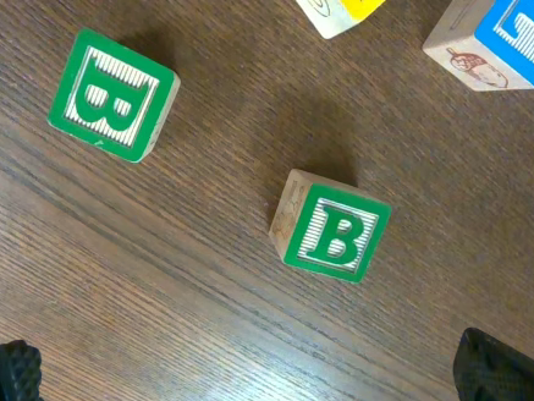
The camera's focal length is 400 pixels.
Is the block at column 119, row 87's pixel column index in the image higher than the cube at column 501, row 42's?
no
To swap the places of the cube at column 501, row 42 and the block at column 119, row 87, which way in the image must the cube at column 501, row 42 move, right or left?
left
